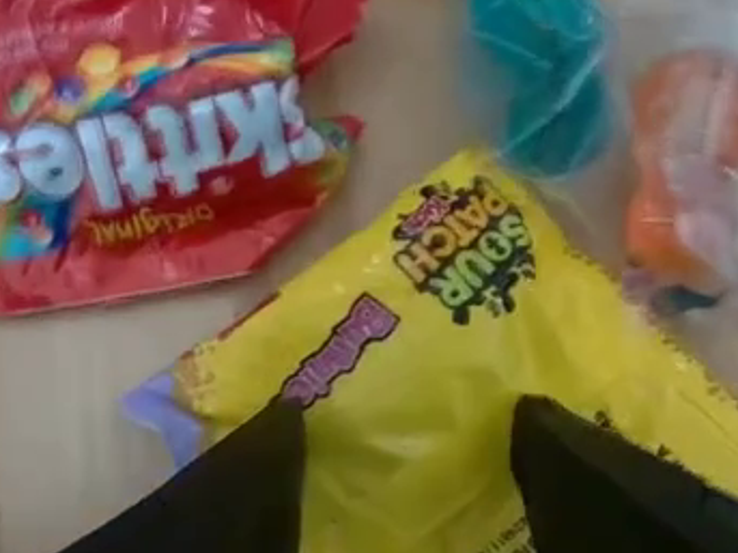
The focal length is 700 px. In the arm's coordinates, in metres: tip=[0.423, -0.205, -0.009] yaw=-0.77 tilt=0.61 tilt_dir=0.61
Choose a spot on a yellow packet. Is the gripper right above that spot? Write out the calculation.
Yellow packet: pixel (519, 384)
Where the gripper would land: (416, 436)
Offset right in the picture: about 0.013 m
Offset up in the picture: about 0.007 m
Picture right, in the arm's axes = (cos(yaw), sin(yaw)) = (cos(-0.77), sin(-0.77)) = (0.718, -0.696)
Picture up, in the arm's axes = (-sin(yaw), cos(yaw)) = (0.696, 0.718)
Move = offset right * picture right + offset up * picture up = 0.013 * (0.718, -0.696) + 0.007 * (0.696, 0.718) = (0.014, -0.004) m
Goal = tip + move = (0.423, -0.205) + (0.014, -0.004) = (0.437, -0.209) m
Distance to move = sqrt(0.014^2 + (-0.004)^2) = 0.015 m
Lined up (within 0.02 m)? 0.015 < 0.02, so yes
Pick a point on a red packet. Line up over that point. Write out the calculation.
Red packet: pixel (100, 104)
Where the gripper would land: (416, 436)
Offset right in the picture: about -0.049 m
Offset up in the picture: about 0.045 m
Picture right, in the arm's axes = (cos(yaw), sin(yaw)) = (cos(-0.77), sin(-0.77)) = (0.718, -0.696)
Picture up, in the arm's axes = (-sin(yaw), cos(yaw)) = (0.696, 0.718)
Move = offset right * picture right + offset up * picture up = -0.049 * (0.718, -0.696) + 0.045 * (0.696, 0.718) = (-0.004, 0.066) m
Goal = tip + move = (0.423, -0.205) + (-0.004, 0.066) = (0.419, -0.139) m
Distance to move = sqrt((-0.004)^2 + 0.066^2) = 0.066 m
Lined up before moving (within 0.02 m)? 0.066 >= 0.02, so no
